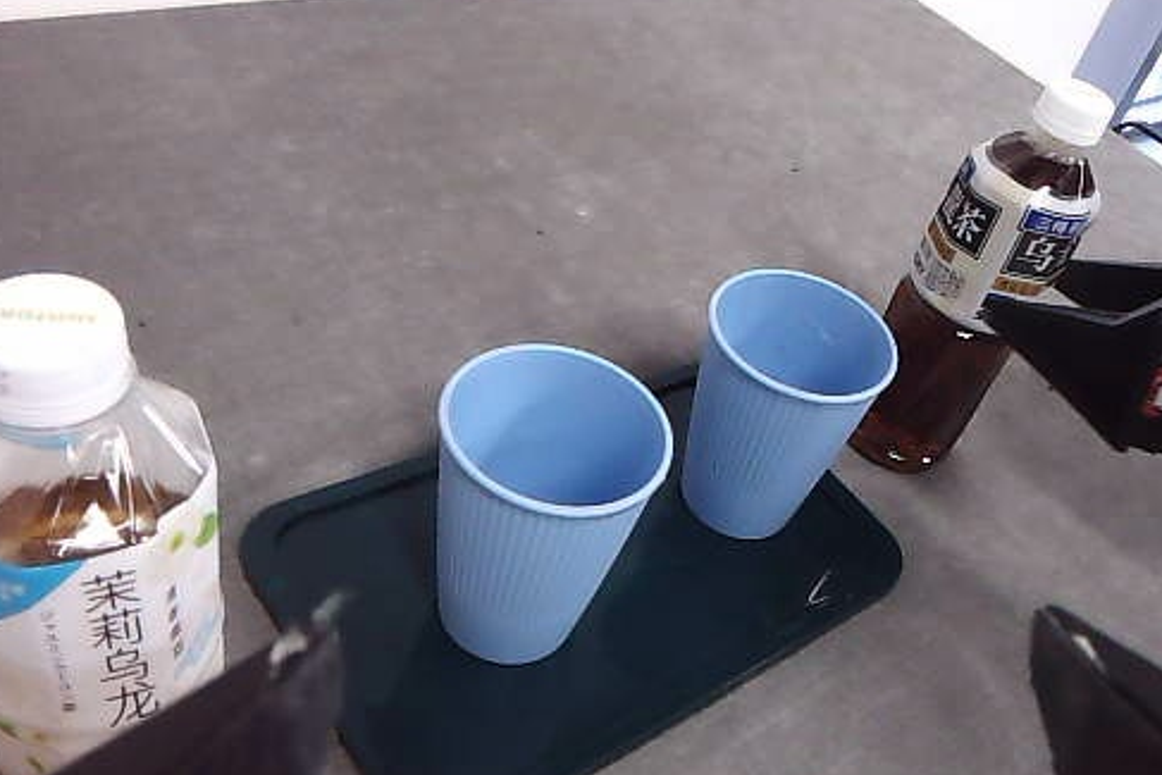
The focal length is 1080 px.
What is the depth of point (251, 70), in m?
0.692
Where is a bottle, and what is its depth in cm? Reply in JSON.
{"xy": [63, 485], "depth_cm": 23.4}
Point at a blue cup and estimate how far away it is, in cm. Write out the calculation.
Location: (557, 442)
Endpoints: (550, 653), (557, 348)
Apparent size = √((557 - 550)² + (653 - 348)²) = 305 px
Physical size ≈ 12.2 cm
Distance = focal length · physical size / apparent size = 1080 · 12.2 / 305 = 43.2 cm
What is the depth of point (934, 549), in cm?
54.7
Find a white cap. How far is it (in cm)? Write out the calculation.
Location: (46, 361)
Endpoints: (38, 276), (52, 425)
Apparent size = √((52 - 38)² + (425 - 276)²) = 150 px
Physical size ≈ 3.2 cm
Distance = focal length · physical size / apparent size = 1080 · 3.2 / 150 = 23.0 cm
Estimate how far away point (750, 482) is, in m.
0.478
